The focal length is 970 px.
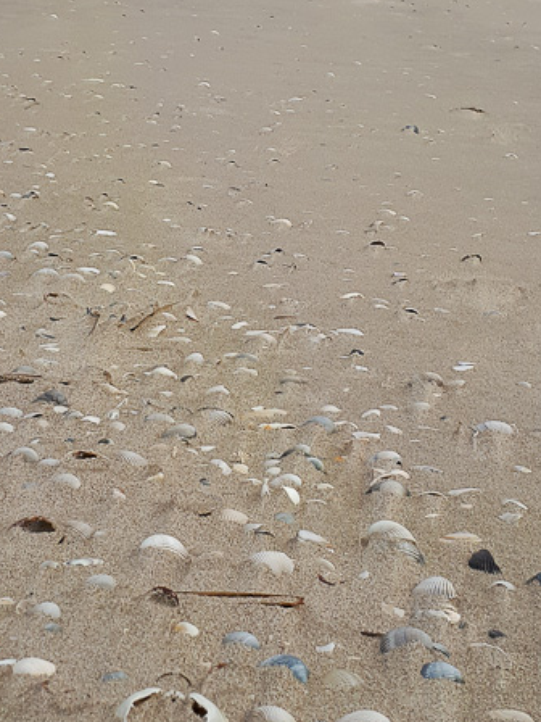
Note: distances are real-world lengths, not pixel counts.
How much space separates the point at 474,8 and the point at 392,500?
362 inches

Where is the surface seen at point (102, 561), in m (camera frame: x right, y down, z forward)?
(-0.45, 0.52, 2.71)

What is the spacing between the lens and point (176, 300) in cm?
413

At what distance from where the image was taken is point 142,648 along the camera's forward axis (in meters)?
2.46

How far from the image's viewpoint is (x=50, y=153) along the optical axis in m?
5.69

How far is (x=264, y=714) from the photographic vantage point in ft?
7.58

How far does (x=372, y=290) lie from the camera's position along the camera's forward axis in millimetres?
4342

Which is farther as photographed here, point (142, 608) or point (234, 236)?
point (234, 236)

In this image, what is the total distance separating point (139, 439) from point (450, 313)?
1.59m

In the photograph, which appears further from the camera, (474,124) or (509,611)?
(474,124)

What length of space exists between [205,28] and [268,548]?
714 centimetres

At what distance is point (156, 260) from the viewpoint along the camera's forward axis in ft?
14.7

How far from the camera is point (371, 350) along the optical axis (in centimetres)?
386

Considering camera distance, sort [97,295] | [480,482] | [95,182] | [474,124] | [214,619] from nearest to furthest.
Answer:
[214,619] → [480,482] → [97,295] → [95,182] → [474,124]

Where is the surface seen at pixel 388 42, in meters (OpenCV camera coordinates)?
(1.13, -3.02, 8.94)

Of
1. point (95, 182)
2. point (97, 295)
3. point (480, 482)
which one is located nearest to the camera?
point (480, 482)

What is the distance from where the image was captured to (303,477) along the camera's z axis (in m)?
3.10

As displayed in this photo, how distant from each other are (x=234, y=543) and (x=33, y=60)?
5675 mm

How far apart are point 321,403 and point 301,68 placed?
512 centimetres

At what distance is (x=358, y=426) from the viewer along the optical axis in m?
3.37

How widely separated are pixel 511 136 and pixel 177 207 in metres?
2.76

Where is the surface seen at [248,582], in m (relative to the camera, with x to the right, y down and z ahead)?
(-0.06, 0.57, 2.68)

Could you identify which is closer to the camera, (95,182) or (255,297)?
(255,297)
